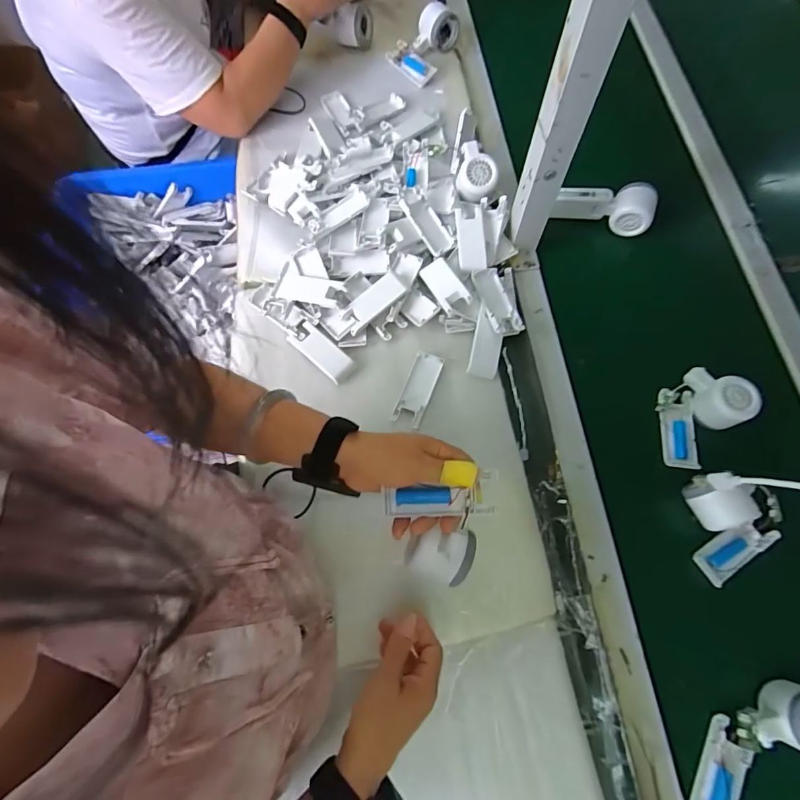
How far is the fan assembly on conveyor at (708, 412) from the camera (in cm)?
54.8
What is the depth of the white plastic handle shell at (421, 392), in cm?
58.0
